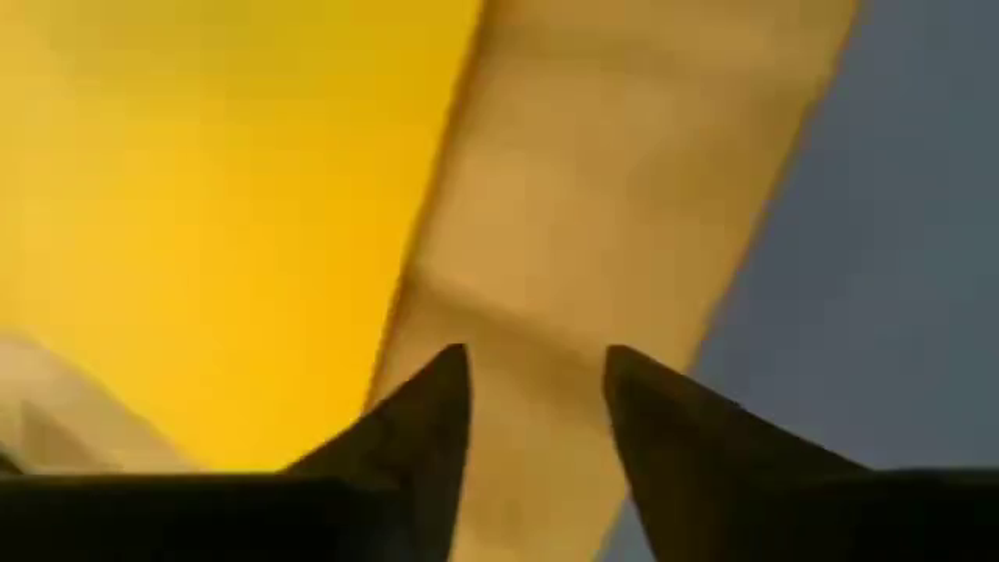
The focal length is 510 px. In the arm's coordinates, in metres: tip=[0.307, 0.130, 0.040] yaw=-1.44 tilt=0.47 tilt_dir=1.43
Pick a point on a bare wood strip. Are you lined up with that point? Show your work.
Bare wood strip: pixel (625, 188)
Going straight down, the gripper lands at: (604, 311)
Gap right in the image: about 0.004 m
Gap up in the image: about 0.036 m
Image right, in the arm's axes = (cos(yaw), sin(yaw)) = (cos(-1.44), sin(-1.44)) = (0.130, -0.991)
Image up, in the arm's axes = (-sin(yaw), cos(yaw)) = (0.991, 0.130)
Move = gap right * image right + gap up * image up = 0.004 * (0.130, -0.991) + 0.036 * (0.991, 0.130) = (0.036, 0.001) m
Goal = tip + move = (0.307, 0.130) + (0.036, 0.001) = (0.343, 0.131) m
Length of the move = sqrt(0.036^2 + 0.001^2) = 0.036 m
Lined up (within 0.02 m)? 0.036 >= 0.02, so no
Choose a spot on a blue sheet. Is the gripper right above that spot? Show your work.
Blue sheet: pixel (906, 234)
Going straight down, the gripper lands at: (604, 311)
Gap right in the image: about 0.070 m
Gap up in the image: about 0.027 m
Image right, in the arm's axes = (cos(yaw), sin(yaw)) = (cos(-1.44), sin(-1.44)) = (0.130, -0.991)
Image up, in the arm's axes = (-sin(yaw), cos(yaw)) = (0.991, 0.130)
Move = gap right * image right + gap up * image up = 0.070 * (0.130, -0.991) + 0.027 * (0.991, 0.130) = (0.036, -0.066) m
Goal = tip + move = (0.307, 0.130) + (0.036, -0.066) = (0.343, 0.064) m
Length of the move = sqrt(0.036^2 + (-0.066)^2) = 0.075 m
Lined up (within 0.02 m)? 0.075 >= 0.02, so no
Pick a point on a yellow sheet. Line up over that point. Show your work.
Yellow sheet: pixel (203, 203)
Going straight down, the gripper lands at: (604, 311)
Gap right in the image: about -0.166 m
Gap up in the image: about 0.026 m
Image right, in the arm's axes = (cos(yaw), sin(yaw)) = (cos(-1.44), sin(-1.44)) = (0.130, -0.991)
Image up, in the arm's axes = (-sin(yaw), cos(yaw)) = (0.991, 0.130)
Move = gap right * image right + gap up * image up = -0.166 * (0.130, -0.991) + 0.026 * (0.991, 0.130) = (0.004, 0.168) m
Goal = tip + move = (0.307, 0.130) + (0.004, 0.168) = (0.311, 0.298) m
Length of the move = sqrt(0.004^2 + 0.168^2) = 0.168 m
Lined up before moving (within 0.02 m)? 0.168 >= 0.02, so no
